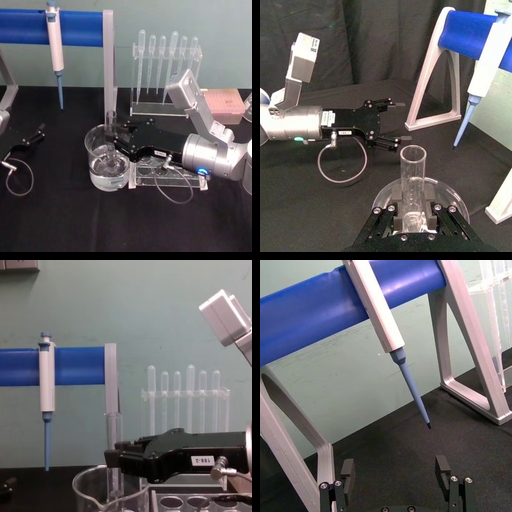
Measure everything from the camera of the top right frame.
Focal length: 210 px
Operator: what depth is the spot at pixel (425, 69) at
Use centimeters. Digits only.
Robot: 45.6
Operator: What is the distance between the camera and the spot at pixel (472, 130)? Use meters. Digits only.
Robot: 0.528
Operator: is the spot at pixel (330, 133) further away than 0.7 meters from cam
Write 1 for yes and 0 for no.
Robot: 0
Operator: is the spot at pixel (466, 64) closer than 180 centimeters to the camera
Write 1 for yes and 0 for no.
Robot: 1
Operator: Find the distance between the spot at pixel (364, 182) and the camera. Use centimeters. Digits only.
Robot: 38.3
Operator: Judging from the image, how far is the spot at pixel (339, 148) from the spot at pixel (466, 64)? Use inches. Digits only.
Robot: 24.0
